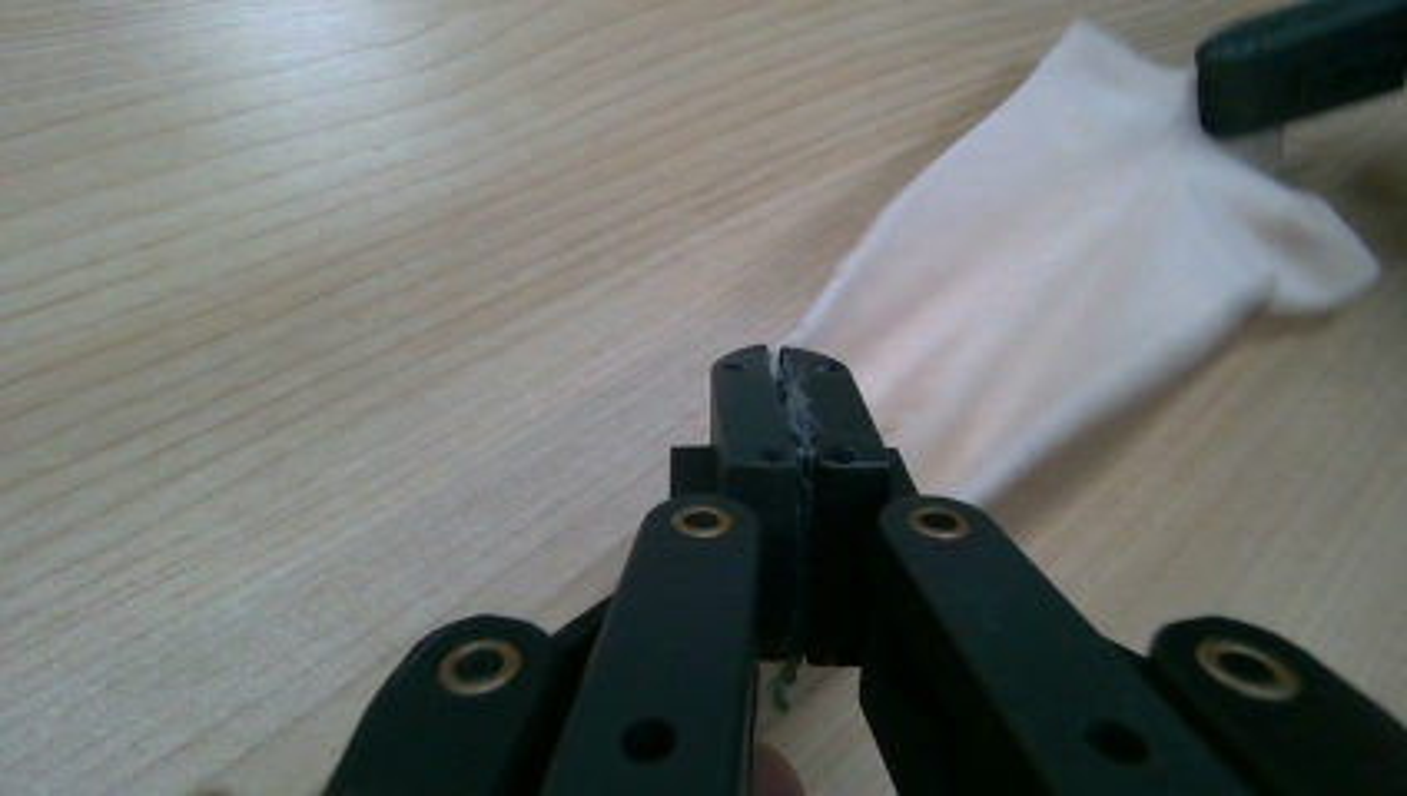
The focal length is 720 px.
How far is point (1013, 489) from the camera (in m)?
0.14
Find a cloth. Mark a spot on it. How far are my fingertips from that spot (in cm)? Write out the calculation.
Where the fingertips would meet: at (765, 446), depth ≈ 11.4 cm
Cloth: at (1086, 240), depth ≈ 16.7 cm
Ahead = object depth − fingertip depth = 16.7 − 11.4 = 5.3 cm
Right of the fingertips ≈ 8.0 cm
Down from the fingertips ≈ -4.4 cm
Distance = √(ahead² + right² + down²) = √(5.3² + 8.0² + (-4.4)²) = 10.6 cm
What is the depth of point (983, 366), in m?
0.14
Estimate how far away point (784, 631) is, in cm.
8.1
